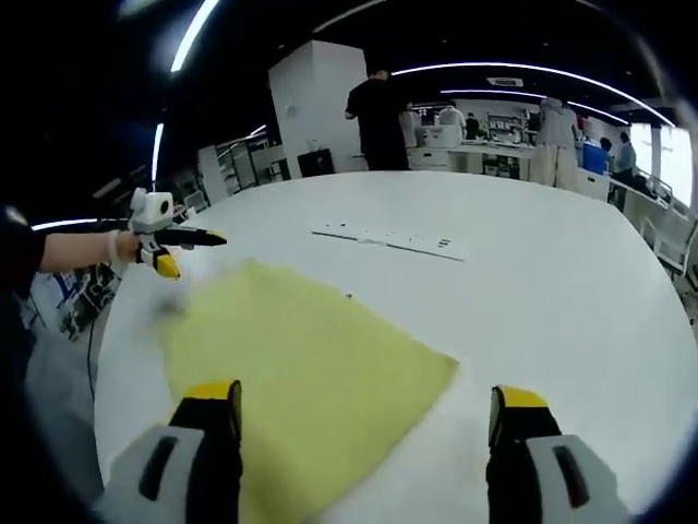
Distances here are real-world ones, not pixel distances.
spatial distance the spot at (225, 316) to the spot at (414, 121) - 91.8 inches
distance from camera to the spot at (414, 121) - 71.7 inches
the spot at (253, 253) vs the spot at (313, 392) nearer - The spot at (313, 392)
more distant of the spot at (534, 230) / the spot at (225, 316) - The spot at (534, 230)
depth of the spot at (238, 216) - 29.1 inches
depth of the spot at (237, 167) - 179.2 inches
